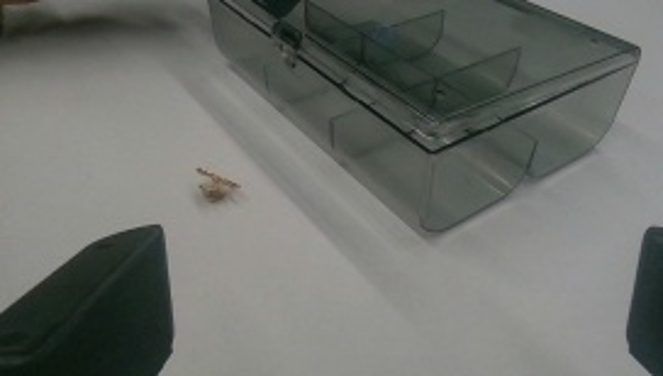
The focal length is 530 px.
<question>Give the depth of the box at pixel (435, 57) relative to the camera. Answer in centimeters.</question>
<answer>Estimated at 32.1 cm.</answer>
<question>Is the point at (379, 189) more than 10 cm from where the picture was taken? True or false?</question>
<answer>True.</answer>
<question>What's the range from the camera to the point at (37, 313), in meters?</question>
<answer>The point at (37, 313) sits about 0.065 m away.</answer>
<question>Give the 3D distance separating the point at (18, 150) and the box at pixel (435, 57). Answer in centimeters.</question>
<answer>It's about 23.0 cm.</answer>
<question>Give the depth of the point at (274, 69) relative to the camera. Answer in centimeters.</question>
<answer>That's 25.5 cm.</answer>
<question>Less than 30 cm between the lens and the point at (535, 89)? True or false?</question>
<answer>True.</answer>
